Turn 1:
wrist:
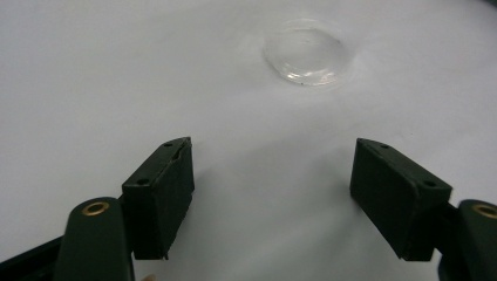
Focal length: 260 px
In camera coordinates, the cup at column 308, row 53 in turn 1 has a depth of 15 cm.
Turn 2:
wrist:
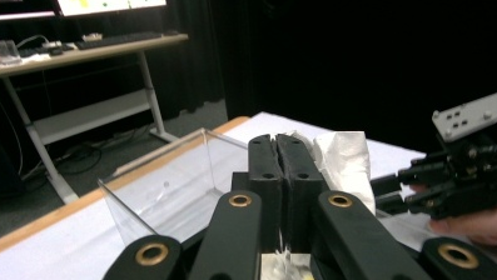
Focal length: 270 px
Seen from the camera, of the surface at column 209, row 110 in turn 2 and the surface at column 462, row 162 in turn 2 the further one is the surface at column 209, row 110 in turn 2.
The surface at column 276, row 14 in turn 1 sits 17 cm from the camera.
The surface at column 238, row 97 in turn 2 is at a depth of 164 cm.
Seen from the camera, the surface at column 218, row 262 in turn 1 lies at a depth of 9 cm.
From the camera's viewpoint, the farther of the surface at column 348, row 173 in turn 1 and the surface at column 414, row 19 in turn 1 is the surface at column 414, row 19 in turn 1.
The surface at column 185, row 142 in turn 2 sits 37 cm from the camera.
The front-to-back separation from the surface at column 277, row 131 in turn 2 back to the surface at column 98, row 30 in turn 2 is 108 cm.
